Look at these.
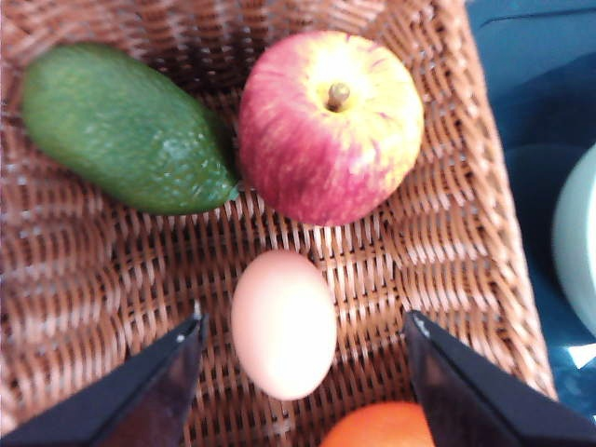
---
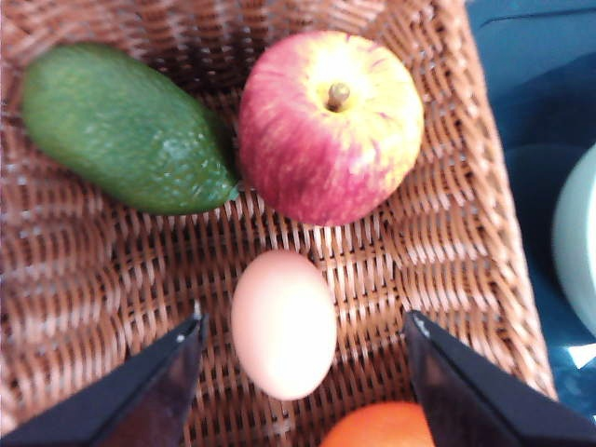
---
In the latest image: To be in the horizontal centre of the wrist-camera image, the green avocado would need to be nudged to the right.
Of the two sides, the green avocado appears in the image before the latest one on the left.
